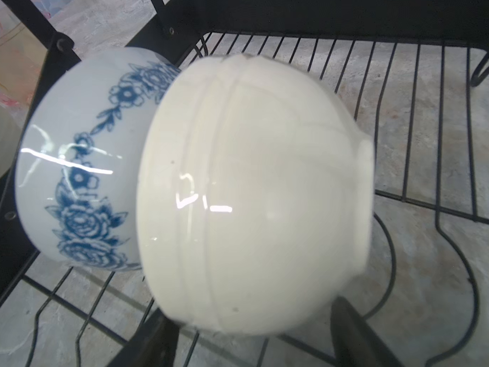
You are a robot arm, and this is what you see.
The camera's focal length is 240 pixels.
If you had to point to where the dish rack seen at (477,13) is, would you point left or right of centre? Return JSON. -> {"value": "right"}
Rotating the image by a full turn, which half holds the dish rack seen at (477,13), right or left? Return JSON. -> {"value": "right"}
